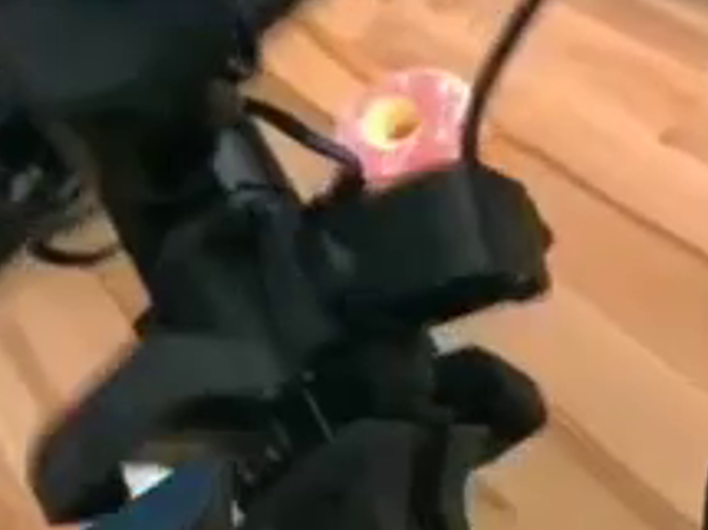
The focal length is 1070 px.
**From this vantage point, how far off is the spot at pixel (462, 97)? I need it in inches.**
~23 inches.

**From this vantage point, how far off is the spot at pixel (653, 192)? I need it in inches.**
~20 inches.

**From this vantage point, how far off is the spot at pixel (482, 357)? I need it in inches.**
~14 inches.

